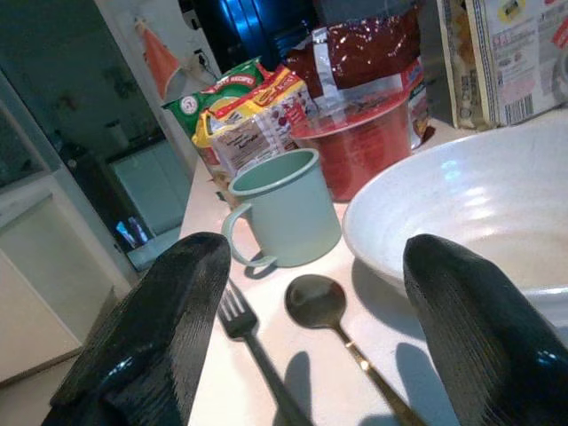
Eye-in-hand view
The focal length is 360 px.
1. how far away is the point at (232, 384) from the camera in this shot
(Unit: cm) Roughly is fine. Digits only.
23
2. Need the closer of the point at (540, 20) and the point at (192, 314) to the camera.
point at (192, 314)
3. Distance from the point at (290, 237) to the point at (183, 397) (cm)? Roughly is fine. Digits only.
24
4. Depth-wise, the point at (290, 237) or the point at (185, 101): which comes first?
point at (290, 237)
